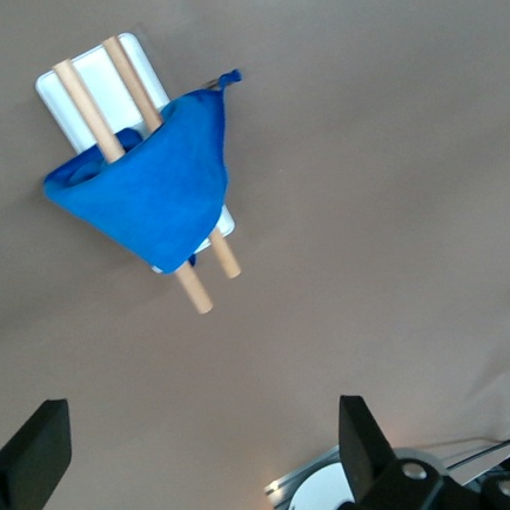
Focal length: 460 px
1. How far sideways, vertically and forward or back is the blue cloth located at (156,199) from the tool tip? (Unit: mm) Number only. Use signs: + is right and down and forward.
-52, -71, 203
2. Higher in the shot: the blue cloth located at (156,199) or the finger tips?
the blue cloth located at (156,199)
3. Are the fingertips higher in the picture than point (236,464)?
yes
